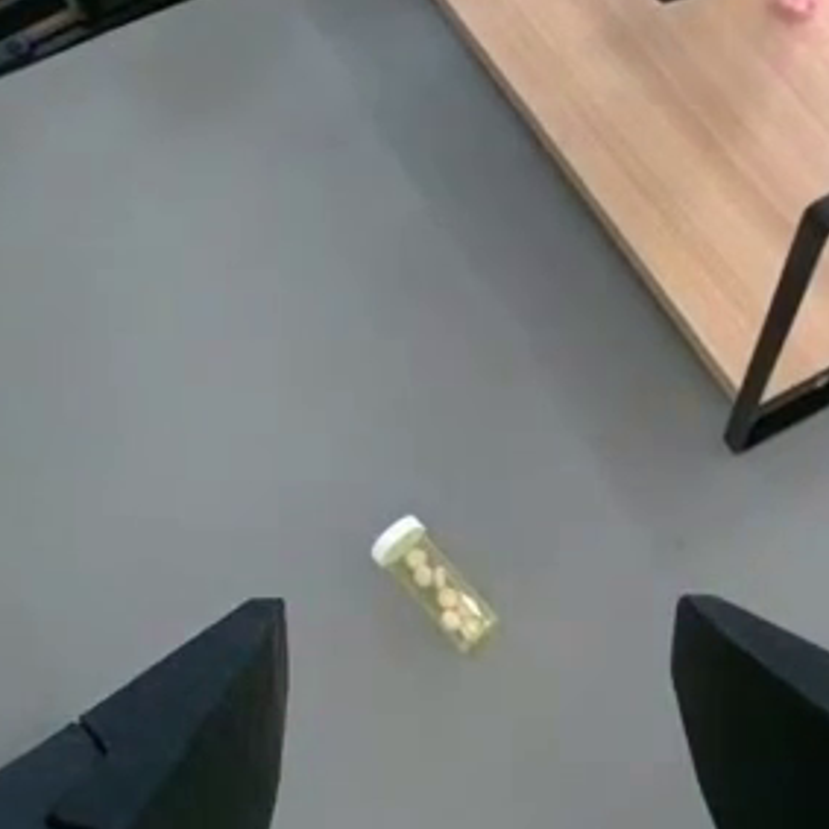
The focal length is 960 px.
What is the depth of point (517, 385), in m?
0.466
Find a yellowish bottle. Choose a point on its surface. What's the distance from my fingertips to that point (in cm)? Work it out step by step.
Where the fingertips would meet: at (505, 650), depth ≈ 10.9 cm
Yellowish bottle: at (408, 555), depth ≈ 43.1 cm
Ahead = object depth - fingertip depth = 43.1 - 10.9 = 32.2 cm
Right of the fingertips ≈ -1.2 cm
Down from the fingertips ≈ 1.2 cm
Distance = √(ahead² + right² + down²) = √(32.2² + (-1.2)² + 1.2²) = 32.2 cm
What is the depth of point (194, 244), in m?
0.528
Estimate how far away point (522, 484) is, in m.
0.448
